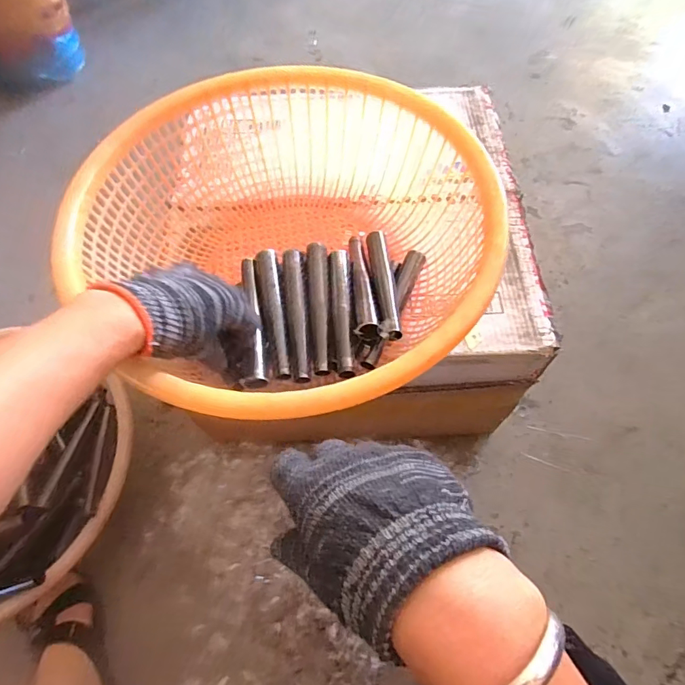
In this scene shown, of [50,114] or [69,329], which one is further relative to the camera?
[50,114]

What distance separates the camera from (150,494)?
70.8 centimetres

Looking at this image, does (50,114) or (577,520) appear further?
(50,114)

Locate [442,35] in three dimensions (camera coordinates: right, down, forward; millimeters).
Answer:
(262, -805, 1203)

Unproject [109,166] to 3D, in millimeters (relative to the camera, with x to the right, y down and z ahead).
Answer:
(-236, -179, 467)

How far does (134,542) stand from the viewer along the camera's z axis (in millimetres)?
676

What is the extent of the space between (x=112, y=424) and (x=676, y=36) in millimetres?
1544

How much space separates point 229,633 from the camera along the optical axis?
0.62 m

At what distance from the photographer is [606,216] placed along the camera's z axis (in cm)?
91.1

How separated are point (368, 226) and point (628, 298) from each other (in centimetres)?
55.8

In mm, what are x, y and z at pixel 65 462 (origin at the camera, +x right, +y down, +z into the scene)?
(-358, 155, 593)

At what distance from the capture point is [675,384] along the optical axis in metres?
0.74

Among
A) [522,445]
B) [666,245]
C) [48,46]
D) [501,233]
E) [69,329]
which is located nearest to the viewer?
[69,329]

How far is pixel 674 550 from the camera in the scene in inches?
25.56

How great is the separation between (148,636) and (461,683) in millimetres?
632

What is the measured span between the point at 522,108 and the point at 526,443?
78.0 centimetres

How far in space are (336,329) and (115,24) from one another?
1.34 meters

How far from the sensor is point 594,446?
2.368 feet

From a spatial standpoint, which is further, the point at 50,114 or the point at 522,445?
the point at 50,114

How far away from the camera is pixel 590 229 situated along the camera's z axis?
90.3 cm

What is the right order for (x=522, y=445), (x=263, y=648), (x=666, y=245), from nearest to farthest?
1. (x=263, y=648)
2. (x=522, y=445)
3. (x=666, y=245)

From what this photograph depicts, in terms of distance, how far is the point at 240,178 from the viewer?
58.1cm

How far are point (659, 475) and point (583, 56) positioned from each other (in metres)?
1.03
